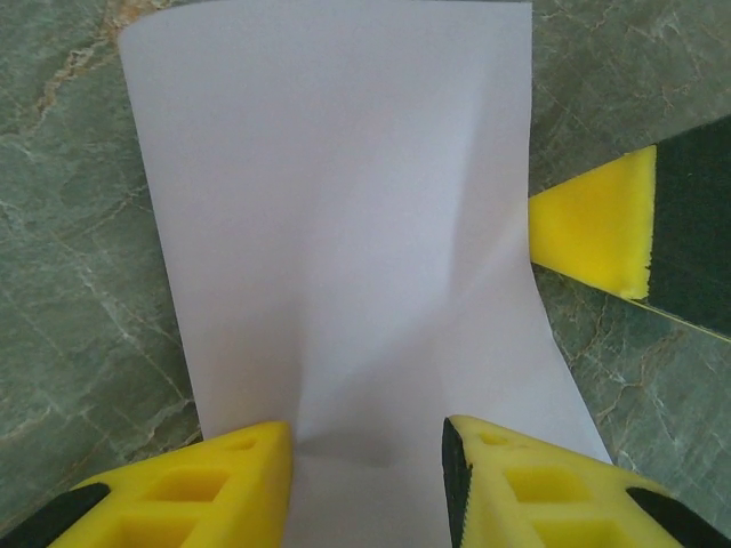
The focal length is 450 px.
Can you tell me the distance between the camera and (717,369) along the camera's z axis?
163mm

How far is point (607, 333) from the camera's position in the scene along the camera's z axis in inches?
5.67

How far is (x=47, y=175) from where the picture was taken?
0.296ft

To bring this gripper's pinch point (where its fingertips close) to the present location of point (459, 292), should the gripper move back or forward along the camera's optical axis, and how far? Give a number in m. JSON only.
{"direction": "forward", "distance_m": 0.026}

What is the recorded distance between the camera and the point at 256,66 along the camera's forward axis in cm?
10.9

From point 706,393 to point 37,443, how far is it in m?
0.198

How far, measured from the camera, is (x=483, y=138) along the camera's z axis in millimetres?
133

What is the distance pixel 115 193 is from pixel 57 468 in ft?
0.180

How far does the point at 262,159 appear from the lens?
0.105m

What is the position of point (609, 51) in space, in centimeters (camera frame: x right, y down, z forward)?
(9.6, -8.6, 17.1)

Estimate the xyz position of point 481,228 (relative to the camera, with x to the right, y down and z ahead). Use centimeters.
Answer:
(3.4, -1.3, 12.5)

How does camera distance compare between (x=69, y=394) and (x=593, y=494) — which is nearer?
(x=593, y=494)

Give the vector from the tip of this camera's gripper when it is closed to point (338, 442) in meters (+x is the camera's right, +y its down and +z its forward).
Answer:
(-0.006, 0.004, 0.010)

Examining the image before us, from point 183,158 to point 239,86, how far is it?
23 millimetres

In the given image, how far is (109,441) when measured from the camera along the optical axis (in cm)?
8.6

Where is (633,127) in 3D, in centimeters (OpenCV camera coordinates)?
(10.3, -5.6, 16.9)

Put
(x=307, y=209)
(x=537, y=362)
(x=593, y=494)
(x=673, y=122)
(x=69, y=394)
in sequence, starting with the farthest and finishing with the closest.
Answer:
(x=673, y=122)
(x=537, y=362)
(x=307, y=209)
(x=69, y=394)
(x=593, y=494)

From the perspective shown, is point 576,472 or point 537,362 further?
point 537,362

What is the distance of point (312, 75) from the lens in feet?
0.375

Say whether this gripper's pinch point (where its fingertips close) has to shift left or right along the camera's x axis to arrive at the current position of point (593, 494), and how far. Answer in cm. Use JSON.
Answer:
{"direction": "right", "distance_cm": 3.1}

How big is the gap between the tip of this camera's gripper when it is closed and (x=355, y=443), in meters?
0.012

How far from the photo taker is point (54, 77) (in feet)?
0.308

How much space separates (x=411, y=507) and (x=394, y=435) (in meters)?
0.017

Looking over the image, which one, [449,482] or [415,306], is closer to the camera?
[449,482]

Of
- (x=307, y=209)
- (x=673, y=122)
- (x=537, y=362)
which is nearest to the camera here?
(x=307, y=209)

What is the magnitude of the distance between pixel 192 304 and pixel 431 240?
6.1cm

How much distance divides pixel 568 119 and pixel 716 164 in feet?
0.230
